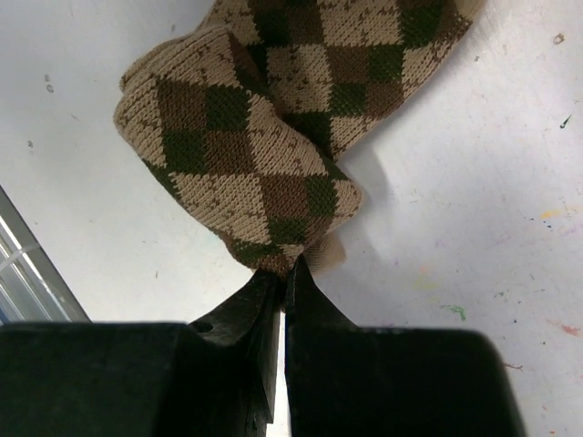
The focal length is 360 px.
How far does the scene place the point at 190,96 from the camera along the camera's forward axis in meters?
0.099

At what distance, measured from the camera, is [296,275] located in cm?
11.3

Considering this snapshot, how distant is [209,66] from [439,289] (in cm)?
12.0

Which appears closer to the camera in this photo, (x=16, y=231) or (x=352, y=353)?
(x=352, y=353)

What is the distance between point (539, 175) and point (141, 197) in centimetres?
17.7

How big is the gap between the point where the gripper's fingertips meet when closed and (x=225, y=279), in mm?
50

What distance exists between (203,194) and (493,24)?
106mm

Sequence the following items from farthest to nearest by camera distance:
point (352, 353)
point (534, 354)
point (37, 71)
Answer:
point (37, 71)
point (534, 354)
point (352, 353)

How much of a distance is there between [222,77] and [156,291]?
146 mm

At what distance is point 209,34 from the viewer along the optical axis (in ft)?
0.331

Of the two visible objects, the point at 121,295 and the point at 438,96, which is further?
the point at 121,295

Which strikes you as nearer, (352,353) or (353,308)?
(352,353)

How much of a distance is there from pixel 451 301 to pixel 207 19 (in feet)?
0.470

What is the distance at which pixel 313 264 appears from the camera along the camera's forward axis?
0.477 feet

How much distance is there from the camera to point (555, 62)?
11.0 centimetres

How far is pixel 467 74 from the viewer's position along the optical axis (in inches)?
4.70

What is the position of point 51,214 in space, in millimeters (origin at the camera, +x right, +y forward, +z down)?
(-151, 216, -1)

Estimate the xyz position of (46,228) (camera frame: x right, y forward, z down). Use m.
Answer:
(-0.159, 0.222, 0.008)

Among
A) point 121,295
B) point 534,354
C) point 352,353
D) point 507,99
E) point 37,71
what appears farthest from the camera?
point 121,295

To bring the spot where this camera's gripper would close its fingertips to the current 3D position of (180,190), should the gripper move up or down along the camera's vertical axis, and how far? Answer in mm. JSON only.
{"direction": "up", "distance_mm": 26}

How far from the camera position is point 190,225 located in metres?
0.181

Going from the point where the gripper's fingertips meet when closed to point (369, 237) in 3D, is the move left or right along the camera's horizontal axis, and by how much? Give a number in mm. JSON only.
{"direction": "right", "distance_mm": 35}

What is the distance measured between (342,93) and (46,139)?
17.4cm

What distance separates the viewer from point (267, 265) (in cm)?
11.8

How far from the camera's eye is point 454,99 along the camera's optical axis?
12.3 centimetres

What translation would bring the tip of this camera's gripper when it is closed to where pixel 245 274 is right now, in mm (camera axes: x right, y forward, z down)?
(-21, 30, 10)

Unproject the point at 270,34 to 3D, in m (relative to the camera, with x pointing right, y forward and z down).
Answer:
(-0.010, 0.120, -0.062)
